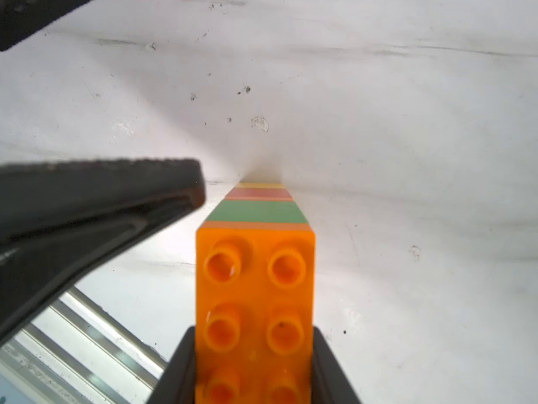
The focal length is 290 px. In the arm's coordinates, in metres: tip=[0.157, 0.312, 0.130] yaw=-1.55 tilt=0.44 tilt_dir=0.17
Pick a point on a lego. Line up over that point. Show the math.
Lego: pixel (254, 277)
Where the gripper would land: (253, 349)
Offset right in the image ~ 0.001 m
Offset up in the image ~ 0.028 m
Image right, in the arm's axes = (cos(yaw), sin(yaw)) = (cos(-1.55), sin(-1.55)) = (0.021, -1.000)
Image up, in the arm's axes = (-sin(yaw), cos(yaw)) = (1.000, 0.021)
Move = offset right * image right + offset up * image up = 0.001 * (0.021, -1.000) + 0.028 * (1.000, 0.021) = (0.028, 0.000) m
Goal = tip + move = (0.157, 0.312) + (0.028, 0.000) = (0.185, 0.312) m
Length of the move = sqrt(0.028**2 + 0.000**2) = 0.028 m
Already lined up (within 0.02 m)? 0.028 >= 0.02, so no
